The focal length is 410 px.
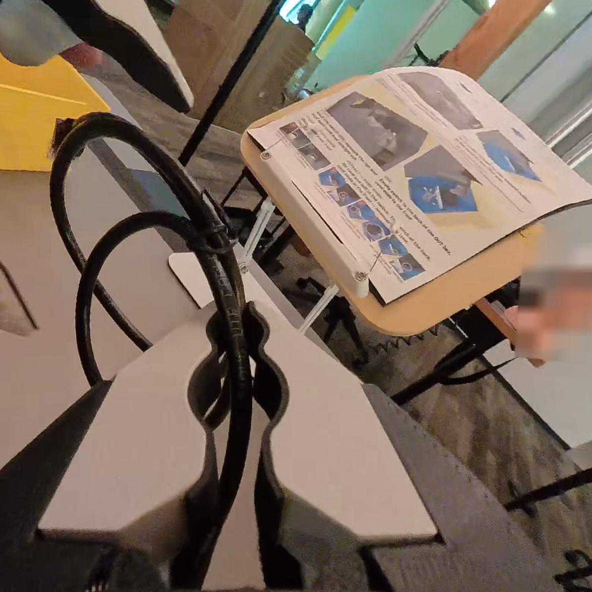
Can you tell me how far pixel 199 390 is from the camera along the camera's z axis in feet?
0.302

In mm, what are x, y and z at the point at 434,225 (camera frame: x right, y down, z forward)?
(150, -73, 498)

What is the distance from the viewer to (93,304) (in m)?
0.395

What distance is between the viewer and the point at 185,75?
333.2cm

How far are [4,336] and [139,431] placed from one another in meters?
0.310

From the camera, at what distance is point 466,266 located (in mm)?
479

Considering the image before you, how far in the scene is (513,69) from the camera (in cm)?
368.5

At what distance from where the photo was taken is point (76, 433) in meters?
0.072

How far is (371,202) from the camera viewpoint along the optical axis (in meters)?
0.507

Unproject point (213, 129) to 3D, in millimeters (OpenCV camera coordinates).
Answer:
(-743, -1404, 3666)

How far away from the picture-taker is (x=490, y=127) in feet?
2.015

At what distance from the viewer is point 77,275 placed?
0.408m

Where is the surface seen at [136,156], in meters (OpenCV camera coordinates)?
(-0.275, -0.231, 0.693)
